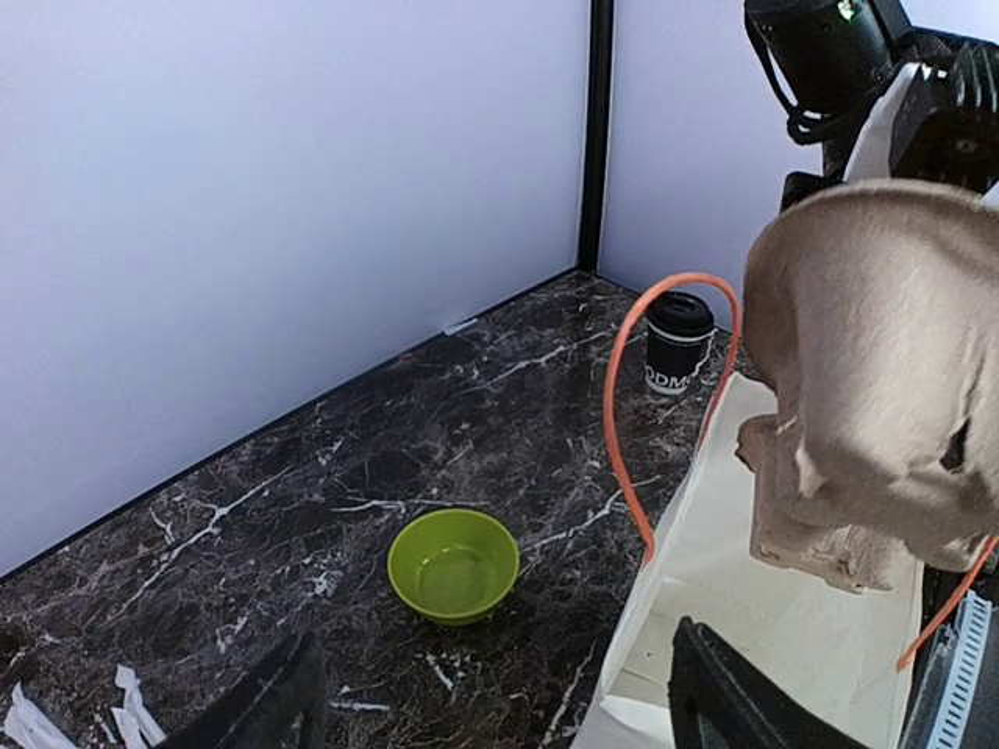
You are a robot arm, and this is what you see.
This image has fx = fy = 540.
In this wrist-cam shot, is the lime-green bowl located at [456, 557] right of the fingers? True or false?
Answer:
false
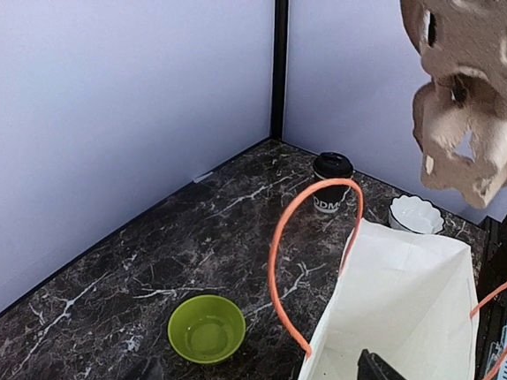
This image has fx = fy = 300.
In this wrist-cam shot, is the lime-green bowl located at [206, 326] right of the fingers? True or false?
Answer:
false
